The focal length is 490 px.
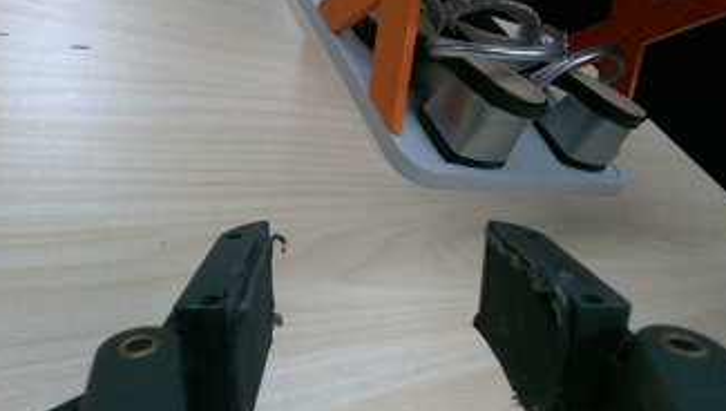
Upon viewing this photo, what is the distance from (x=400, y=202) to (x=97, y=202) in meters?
0.154

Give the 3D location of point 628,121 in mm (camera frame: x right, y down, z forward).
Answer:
(187, -59, 352)

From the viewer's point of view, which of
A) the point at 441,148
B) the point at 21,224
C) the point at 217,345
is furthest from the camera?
the point at 441,148

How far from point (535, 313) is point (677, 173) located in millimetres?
538

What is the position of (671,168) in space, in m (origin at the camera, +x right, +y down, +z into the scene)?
(0.322, -0.038, 0.522)

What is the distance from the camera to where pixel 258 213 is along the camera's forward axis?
0.215m

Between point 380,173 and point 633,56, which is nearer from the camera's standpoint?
point 380,173

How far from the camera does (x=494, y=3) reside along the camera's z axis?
0.443 m

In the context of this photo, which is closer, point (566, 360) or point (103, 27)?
point (566, 360)

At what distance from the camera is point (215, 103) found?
25.6 centimetres

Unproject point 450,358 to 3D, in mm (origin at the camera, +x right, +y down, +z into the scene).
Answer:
(38, 67, 210)

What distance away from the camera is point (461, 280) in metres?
0.250

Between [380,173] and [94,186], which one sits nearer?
[94,186]

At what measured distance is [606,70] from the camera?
1.365 feet

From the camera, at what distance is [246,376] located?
0.076m

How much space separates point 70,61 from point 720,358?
0.868 feet

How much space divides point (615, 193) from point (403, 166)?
0.215 metres

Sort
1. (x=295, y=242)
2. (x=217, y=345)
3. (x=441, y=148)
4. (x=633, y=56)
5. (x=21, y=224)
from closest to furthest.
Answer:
1. (x=217, y=345)
2. (x=21, y=224)
3. (x=295, y=242)
4. (x=441, y=148)
5. (x=633, y=56)

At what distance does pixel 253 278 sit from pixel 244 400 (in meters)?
0.020

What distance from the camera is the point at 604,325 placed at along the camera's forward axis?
0.238ft

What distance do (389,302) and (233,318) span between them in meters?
0.150

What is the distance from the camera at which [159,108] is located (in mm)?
233

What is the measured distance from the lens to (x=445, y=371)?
20.4 centimetres
